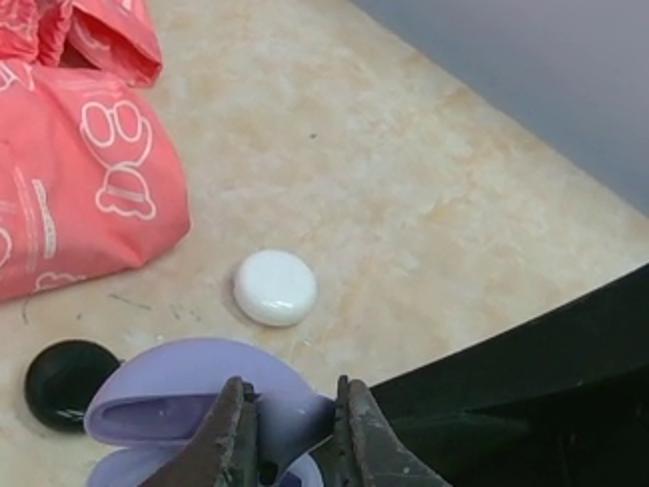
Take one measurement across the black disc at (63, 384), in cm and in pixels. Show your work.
Real span ≈ 4.5 cm
Endpoints: (42, 422), (87, 342)
Span in pixels = √((87 - 42)² + (422 - 342)²) = 92 px
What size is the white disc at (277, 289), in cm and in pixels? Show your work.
Real span ≈ 5.0 cm
Endpoints: (232, 289), (318, 289)
Span in pixels = 318 - 232 = 86 px
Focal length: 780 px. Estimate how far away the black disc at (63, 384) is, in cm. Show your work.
Distance = focal length · real span / span in pixels = 780 · 4.5 / 92 = 38.2 cm
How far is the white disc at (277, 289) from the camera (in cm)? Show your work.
Distance = focal length · real span / span in pixels = 780 · 5.0 / 86 = 45.3 cm
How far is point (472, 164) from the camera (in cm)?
59.6
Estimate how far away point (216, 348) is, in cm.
15.2
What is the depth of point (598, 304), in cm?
16.2
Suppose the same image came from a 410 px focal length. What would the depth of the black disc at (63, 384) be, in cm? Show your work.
Distance = focal length · real span / span in pixels = 410 · 4.5 / 92 = 20.1 cm
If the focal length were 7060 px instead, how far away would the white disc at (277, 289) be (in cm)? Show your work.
Distance = focal length · real span / span in pixels = 7060 · 5.0 / 86 = 410.5 cm
